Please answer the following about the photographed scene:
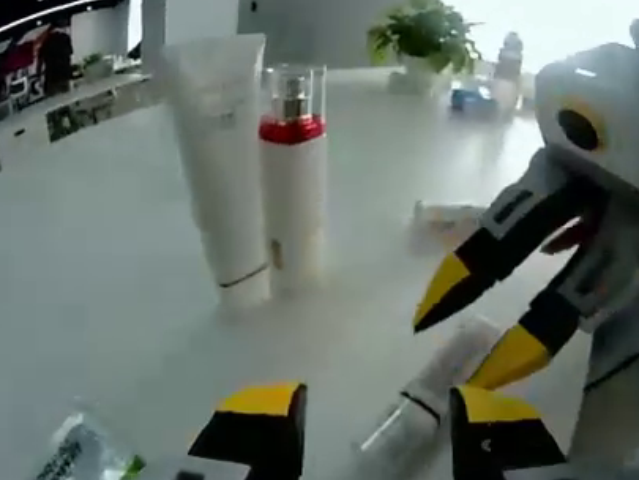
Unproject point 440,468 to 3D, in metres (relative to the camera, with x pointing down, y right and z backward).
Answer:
(0.126, 0.060, -0.143)

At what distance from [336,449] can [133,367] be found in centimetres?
15.1

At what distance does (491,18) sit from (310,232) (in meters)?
2.249

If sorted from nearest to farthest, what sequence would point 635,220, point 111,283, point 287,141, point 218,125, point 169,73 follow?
point 635,220 → point 169,73 → point 218,125 → point 287,141 → point 111,283

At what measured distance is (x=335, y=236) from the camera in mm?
326

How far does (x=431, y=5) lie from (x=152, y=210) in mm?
1035

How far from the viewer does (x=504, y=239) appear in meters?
0.159

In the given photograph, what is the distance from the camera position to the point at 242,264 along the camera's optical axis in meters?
0.220

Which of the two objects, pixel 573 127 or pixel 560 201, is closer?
pixel 573 127

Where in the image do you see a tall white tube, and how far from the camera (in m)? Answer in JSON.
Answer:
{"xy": [220, 176], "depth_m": 0.182}

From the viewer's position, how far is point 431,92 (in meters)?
0.932

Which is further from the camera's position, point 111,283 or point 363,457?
point 111,283

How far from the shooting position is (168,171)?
0.469m

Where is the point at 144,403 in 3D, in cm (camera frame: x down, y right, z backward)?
(10.5, -12.0, -17.9)

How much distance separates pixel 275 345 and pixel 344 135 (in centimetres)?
45.5

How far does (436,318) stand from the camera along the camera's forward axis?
17.7cm

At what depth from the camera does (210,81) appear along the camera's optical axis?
0.154m

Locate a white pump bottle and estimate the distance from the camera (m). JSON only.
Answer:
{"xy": [292, 195], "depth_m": 0.222}

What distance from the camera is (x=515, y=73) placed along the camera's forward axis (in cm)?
74.7

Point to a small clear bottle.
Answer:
(436, 376)
